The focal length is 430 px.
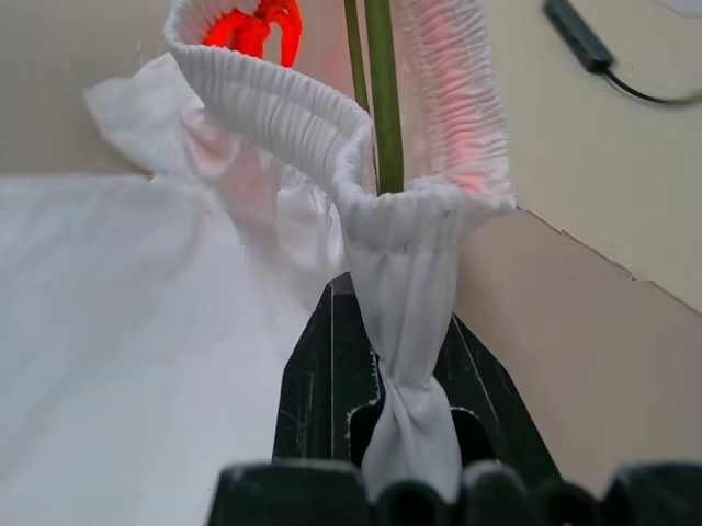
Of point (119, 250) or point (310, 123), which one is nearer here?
point (310, 123)

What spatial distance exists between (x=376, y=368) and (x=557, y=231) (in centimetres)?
29.9

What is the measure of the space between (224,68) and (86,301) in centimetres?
20.4

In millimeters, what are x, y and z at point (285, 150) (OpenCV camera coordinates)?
(-13, -24, 96)

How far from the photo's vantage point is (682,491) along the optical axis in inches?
1.86

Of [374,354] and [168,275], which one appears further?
[168,275]

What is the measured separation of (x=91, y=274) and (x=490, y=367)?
0.24 meters

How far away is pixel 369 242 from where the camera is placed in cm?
6.1

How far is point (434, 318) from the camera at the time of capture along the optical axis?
0.202 feet

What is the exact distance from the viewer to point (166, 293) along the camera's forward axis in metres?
0.23

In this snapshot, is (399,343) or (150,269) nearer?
(399,343)

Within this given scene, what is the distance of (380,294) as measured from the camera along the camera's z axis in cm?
6.3

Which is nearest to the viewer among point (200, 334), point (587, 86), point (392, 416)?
point (392, 416)

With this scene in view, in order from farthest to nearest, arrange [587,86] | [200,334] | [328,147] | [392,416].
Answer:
1. [587,86]
2. [200,334]
3. [328,147]
4. [392,416]

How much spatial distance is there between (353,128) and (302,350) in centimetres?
4.1

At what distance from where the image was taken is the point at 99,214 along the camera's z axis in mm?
267

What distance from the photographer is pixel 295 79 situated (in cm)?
8.4

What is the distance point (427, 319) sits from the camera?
0.06m

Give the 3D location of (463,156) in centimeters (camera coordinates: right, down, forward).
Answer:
(2.5, -2.2, 9.1)

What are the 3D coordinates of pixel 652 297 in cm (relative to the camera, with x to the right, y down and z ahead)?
(20.7, 2.5, 29.2)

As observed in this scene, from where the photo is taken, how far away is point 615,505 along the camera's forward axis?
47mm

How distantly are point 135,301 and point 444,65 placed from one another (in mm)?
201
